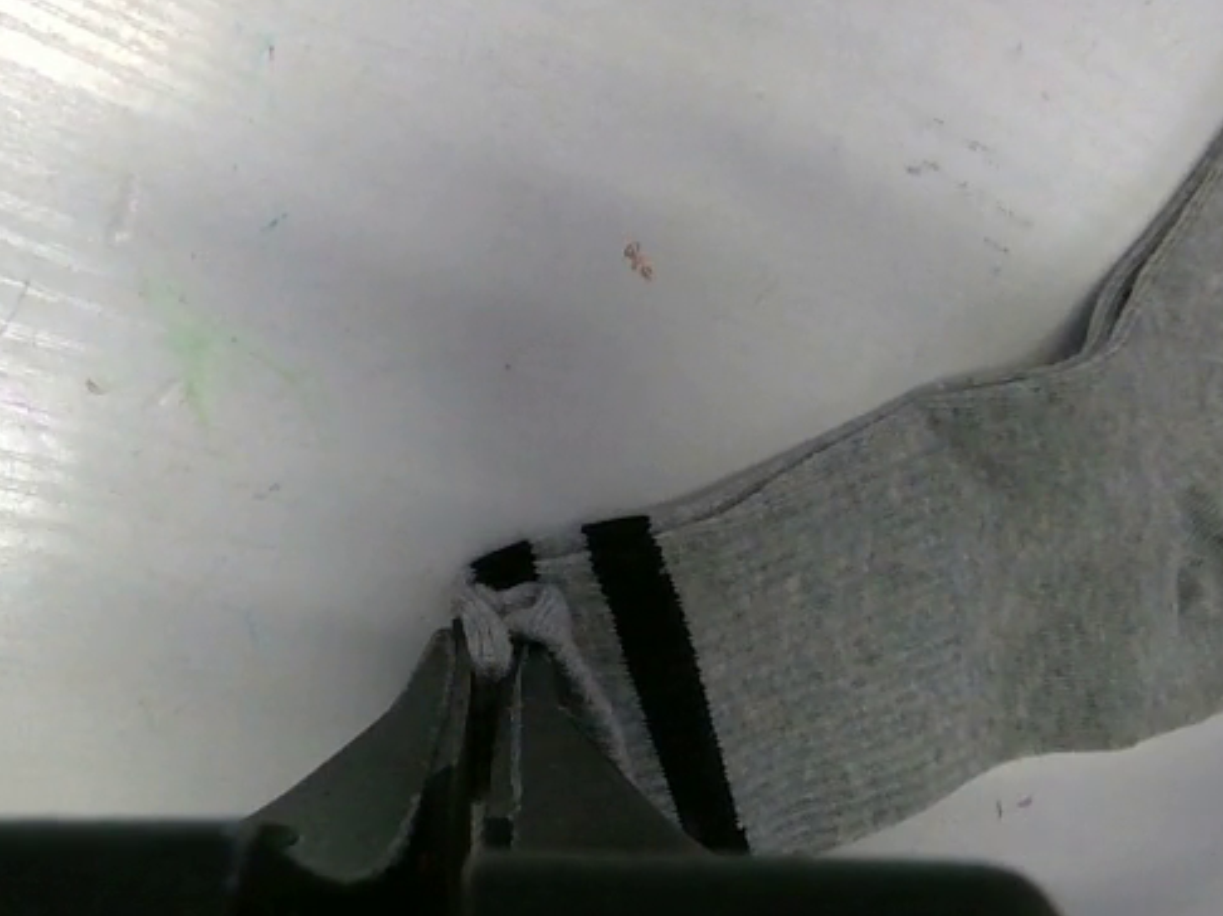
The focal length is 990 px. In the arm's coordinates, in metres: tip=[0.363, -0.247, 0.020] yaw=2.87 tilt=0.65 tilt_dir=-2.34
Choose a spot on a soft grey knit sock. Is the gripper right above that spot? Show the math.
Soft grey knit sock: at (1070, 557)
Where the gripper would land: (481, 632)
Error right in the image ≈ 0.112 m
Error up in the image ≈ 0.003 m
Image right, in the arm's axes = (cos(yaw), sin(yaw)) = (cos(2.87), sin(2.87)) = (-0.963, 0.268)
Image up, in the arm's axes = (-sin(yaw), cos(yaw)) = (-0.268, -0.963)
Move = error right × image right + error up × image up = 0.112 × (-0.963, 0.268) + 0.003 × (-0.268, -0.963) = (-0.109, 0.027) m
Goal = tip + move = (0.363, -0.247) + (-0.109, 0.027) = (0.254, -0.220) m
Distance to move = √((-0.109)² + 0.027²) = 0.112 m
Lined up (within 0.02 m)? 0.112 ≥ 0.02, so no
